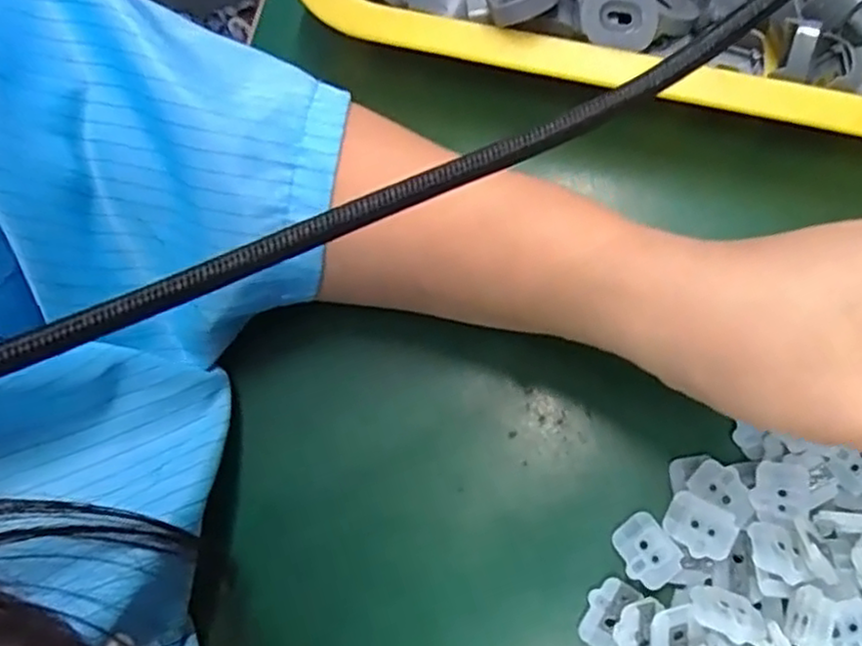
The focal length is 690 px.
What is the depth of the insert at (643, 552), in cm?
22.0
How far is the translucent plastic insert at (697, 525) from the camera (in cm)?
21.7
